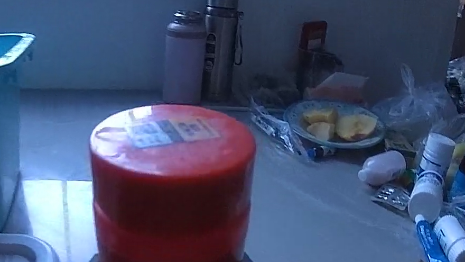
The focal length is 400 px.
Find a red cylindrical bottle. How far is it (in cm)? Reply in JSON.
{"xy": [171, 170], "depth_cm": 8.3}
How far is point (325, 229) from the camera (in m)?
0.45
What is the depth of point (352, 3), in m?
0.90
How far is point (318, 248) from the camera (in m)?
0.41
